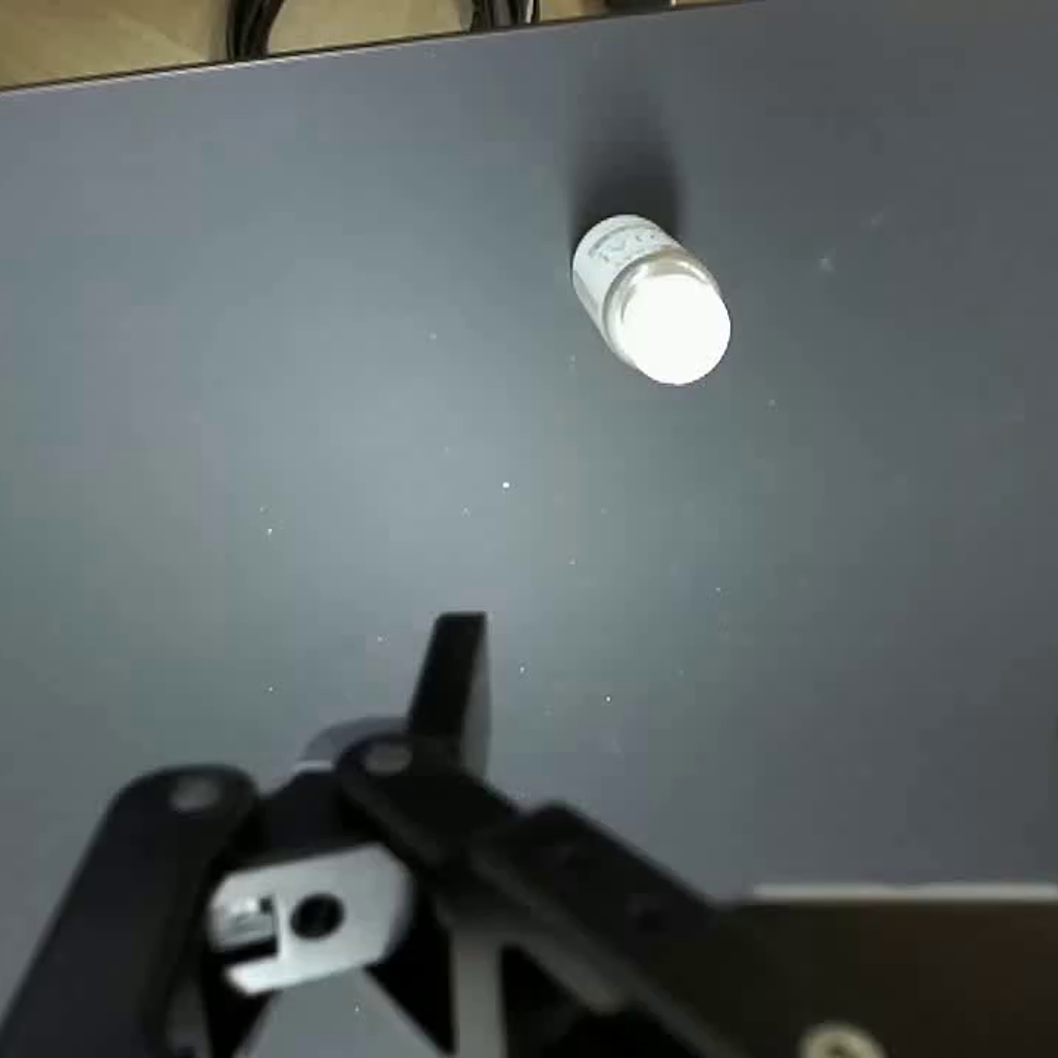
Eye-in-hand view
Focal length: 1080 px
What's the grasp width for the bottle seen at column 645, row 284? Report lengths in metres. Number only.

0.048

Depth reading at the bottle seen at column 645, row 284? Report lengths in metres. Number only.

0.421

